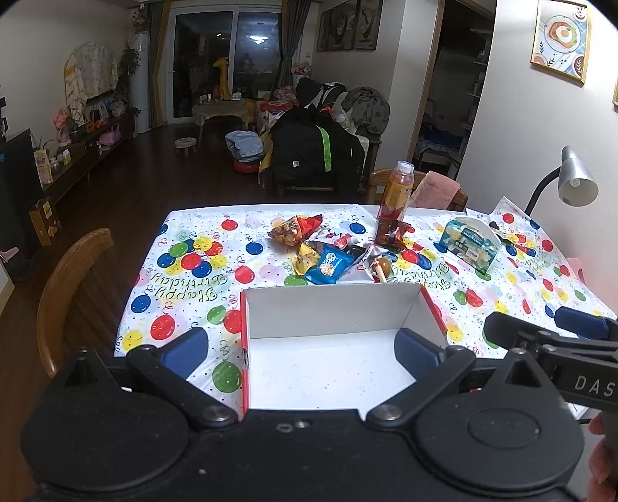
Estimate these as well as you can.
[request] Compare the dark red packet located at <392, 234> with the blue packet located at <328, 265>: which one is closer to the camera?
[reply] The blue packet is nearer the lens.
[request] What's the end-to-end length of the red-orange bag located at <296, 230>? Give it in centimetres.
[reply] 11.0cm end to end.
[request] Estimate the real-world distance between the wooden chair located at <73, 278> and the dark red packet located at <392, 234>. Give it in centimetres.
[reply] 75.4cm or so.
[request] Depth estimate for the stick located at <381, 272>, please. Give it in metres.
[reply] The depth is 0.567m.
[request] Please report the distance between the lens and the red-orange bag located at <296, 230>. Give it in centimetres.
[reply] About 58.8cm.
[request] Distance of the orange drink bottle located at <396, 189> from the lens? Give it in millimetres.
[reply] About 675mm.
